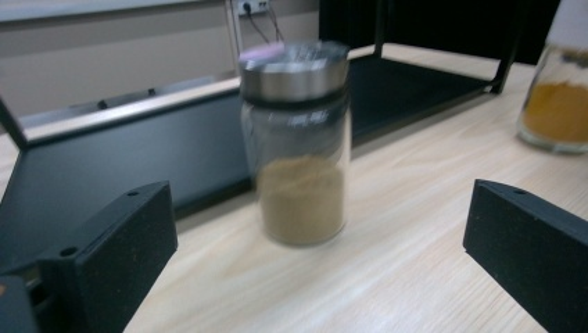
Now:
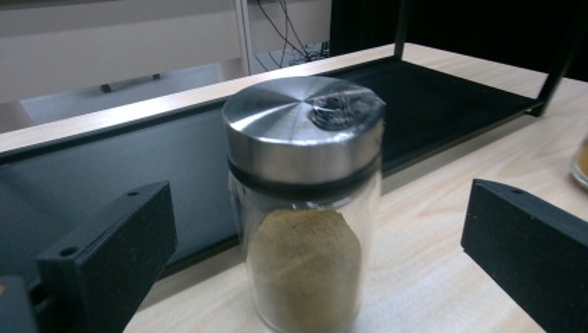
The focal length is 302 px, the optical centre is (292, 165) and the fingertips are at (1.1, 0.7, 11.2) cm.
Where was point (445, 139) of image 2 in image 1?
[416, 109]
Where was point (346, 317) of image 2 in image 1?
[333, 225]
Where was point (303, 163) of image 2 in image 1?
[293, 86]
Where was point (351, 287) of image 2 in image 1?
[336, 202]
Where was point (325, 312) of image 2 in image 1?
[317, 220]
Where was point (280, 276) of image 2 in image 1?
[282, 192]
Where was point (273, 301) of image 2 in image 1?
[277, 211]
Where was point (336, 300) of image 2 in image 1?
[325, 210]
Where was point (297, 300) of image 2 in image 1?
[295, 209]
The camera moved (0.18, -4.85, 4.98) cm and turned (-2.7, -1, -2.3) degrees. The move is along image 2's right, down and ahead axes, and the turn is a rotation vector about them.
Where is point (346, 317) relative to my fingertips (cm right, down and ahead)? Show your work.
Match in image 1: (333, 225)
Lens distortion: small
Corrected for the turn = (333, 225) rotated by (2.7, 1, 2.3) degrees = (336, 212)
Shift in y = 212 - 317 = -105 px
Pixels from centre = 212 - 165 = 47 px
Depth = (focal length * move down - pixels from centre * move ahead) / shift = (302 * (-4.85) - 47 * 4.98) / (-105) = (-1464.7 - 234.06) / (-105) = -1698.76 / (-105) = 16.2 cm
Right of the camera = (x - centre x) * depth / focal length = (346 - 292) * 16.2 / 302 = 2.9 cm
Down from the camera = (y - centre y) * depth / focal length = (317 - 165) * 16.2 / 302 = 8.2 cm
From the fingertips = (right, down, depth) - fingertips = (2.9, 8.2, 16.2) - (1.1, 0.7, 11.2) = (1.8, 7.5, 5.0) cm
Between the fingers? no
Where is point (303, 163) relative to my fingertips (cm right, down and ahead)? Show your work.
Match in image 1: (293, 86)
Lens distortion: small
Corrected for the turn = (293, 86) rotated by (2.7, 1, 2.3) degrees = (302, 71)
Shift in y = 71 - 163 = -92 px
Pixels from centre = 71 - 165 = -94 px
Depth = (focal length * move down - pixels from centre * move ahead) / shift = (302 * (-4.85) - (-94) * 4.98) / (-92) = (-1464.7 - (-468.12)) / (-92) = -996.58 / (-92) = 10.8 cm
Right of the camera = (x - centre x) * depth / focal length = (303 - 292) * 10.8 / 302 = 0.4 cm
Down from the camera = (y - centre y) * depth / focal length = (163 - 165) * 10.8 / 302 = -0.1 cm
From the fingertips = (right, down, depth) - fingertips = (0.4, -0.1, 10.8) - (1.1, 0.7, 11.2) = (-0.7, -0.8, -0.4) cm
Between the fingers? yes
